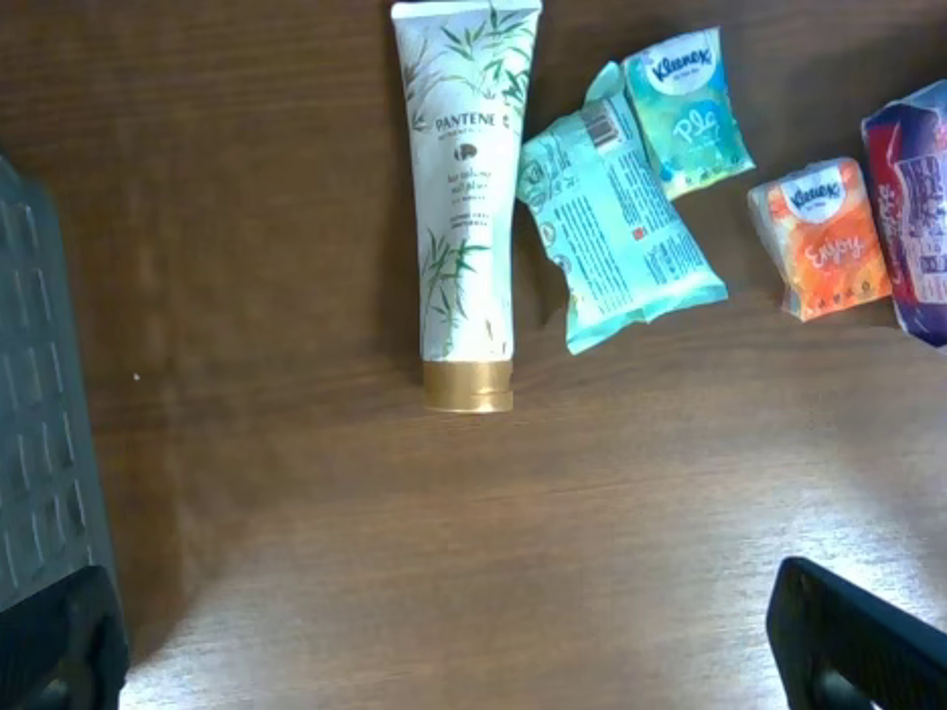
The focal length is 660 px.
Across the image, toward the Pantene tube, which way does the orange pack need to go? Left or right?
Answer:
left
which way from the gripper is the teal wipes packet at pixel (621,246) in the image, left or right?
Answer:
right
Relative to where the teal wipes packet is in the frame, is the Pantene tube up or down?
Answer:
up
